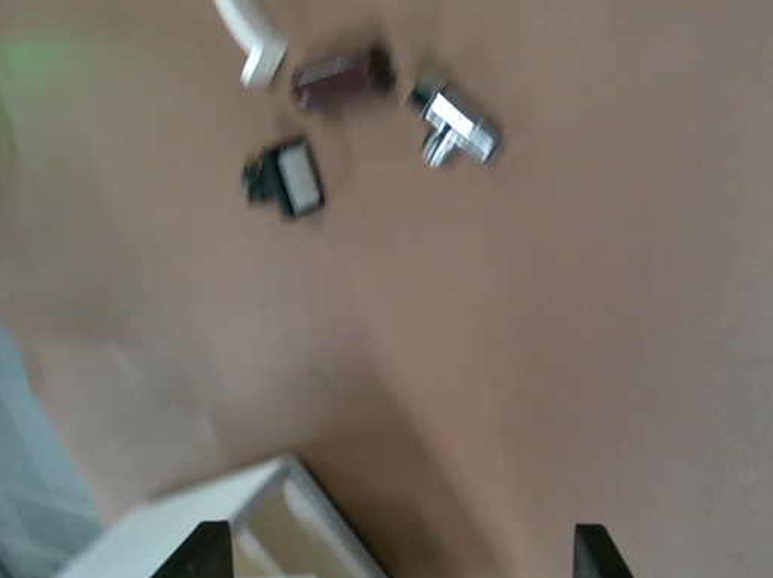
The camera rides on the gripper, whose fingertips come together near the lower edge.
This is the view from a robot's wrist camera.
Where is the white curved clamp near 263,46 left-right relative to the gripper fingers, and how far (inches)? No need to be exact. It comes to 4 inches to the left.
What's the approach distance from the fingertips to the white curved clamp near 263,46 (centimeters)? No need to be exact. The white curved clamp near 263,46: 23 centimeters.
